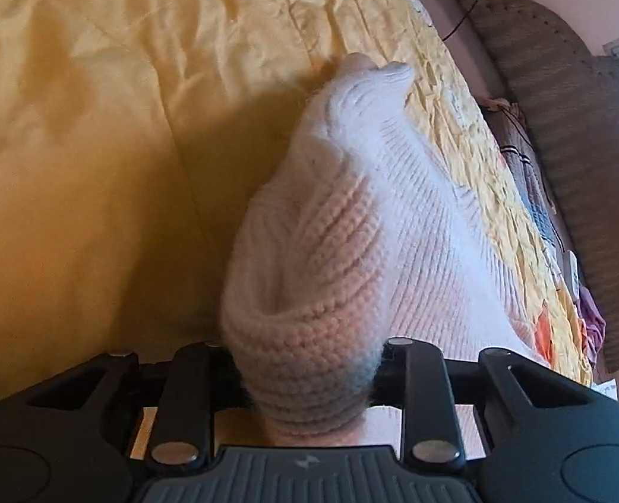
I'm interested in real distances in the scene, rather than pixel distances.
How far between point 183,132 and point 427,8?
4.277ft

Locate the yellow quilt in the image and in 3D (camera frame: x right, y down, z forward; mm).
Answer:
(44, 57), at (-78, -55, 104)

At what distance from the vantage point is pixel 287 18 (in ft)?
0.75

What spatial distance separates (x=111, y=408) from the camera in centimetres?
7.5

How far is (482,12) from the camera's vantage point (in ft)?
3.70

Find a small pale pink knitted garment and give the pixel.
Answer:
[341, 225]

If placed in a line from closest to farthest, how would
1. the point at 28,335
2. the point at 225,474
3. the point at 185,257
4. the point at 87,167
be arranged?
the point at 225,474 → the point at 28,335 → the point at 87,167 → the point at 185,257

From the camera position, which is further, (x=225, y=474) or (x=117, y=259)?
(x=117, y=259)

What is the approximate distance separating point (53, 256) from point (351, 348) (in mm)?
77

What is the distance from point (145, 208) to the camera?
4.93 inches

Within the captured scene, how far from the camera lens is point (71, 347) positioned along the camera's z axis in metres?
0.10

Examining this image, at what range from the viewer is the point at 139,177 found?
0.13m

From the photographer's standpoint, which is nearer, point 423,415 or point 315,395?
point 423,415

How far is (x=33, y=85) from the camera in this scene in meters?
0.10

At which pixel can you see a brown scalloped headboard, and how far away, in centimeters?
(608, 176), 132.4 centimeters

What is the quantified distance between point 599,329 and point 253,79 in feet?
4.59

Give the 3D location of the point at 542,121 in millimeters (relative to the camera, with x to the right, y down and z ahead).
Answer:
(779, -419, 1293)

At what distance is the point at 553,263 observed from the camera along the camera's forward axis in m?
0.80

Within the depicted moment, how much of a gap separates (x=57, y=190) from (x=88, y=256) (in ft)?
0.06

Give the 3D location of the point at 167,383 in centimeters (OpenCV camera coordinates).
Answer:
(-2.8, 2.7, 8.4)
